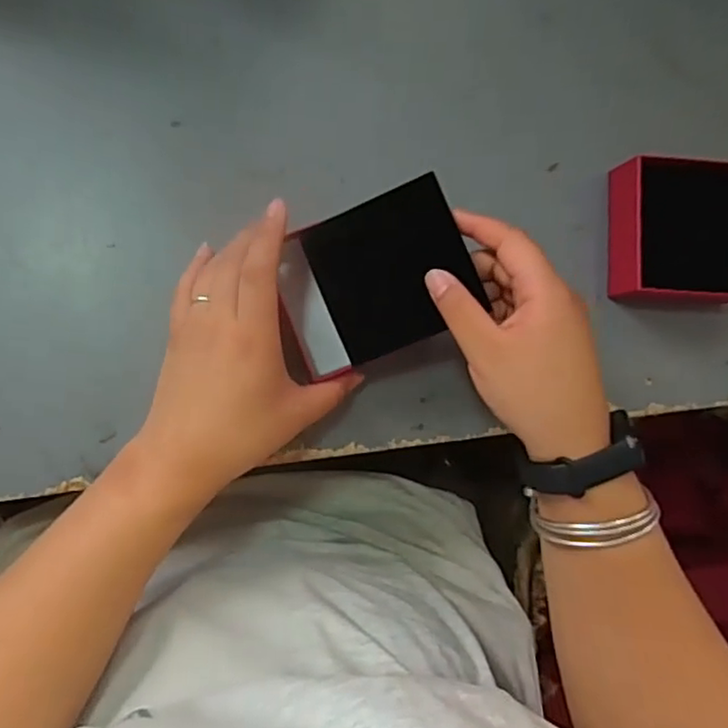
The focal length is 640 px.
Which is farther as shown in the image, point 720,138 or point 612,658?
point 720,138

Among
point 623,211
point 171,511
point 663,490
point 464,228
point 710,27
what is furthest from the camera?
point 663,490

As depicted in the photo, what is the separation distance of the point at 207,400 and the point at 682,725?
284 mm

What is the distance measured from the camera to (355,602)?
0.383m

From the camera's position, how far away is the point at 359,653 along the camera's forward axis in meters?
0.350

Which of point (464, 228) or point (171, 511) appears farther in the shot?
point (464, 228)

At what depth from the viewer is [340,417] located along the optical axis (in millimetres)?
401

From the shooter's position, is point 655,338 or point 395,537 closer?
point 655,338

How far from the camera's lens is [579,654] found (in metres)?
0.351

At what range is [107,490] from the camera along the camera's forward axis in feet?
1.047

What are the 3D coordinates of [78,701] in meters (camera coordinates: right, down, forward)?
(-0.147, 0.172, 0.322)

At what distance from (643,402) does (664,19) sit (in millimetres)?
274

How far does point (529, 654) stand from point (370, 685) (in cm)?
21.5

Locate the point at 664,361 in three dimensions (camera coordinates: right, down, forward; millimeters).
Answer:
(200, -3, 451)

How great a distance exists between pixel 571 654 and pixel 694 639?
0.060 metres

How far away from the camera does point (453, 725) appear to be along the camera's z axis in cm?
26.6

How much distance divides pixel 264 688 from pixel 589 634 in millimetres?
170

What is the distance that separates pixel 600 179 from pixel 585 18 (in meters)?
0.116

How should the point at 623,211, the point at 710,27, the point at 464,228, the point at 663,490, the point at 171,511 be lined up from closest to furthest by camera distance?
the point at 171,511
the point at 464,228
the point at 623,211
the point at 710,27
the point at 663,490

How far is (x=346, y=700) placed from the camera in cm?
27.2

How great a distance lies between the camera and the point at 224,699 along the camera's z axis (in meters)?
0.280

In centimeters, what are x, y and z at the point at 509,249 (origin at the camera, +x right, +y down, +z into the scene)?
(7.2, -5.9, 33.2)

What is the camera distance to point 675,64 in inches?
18.55
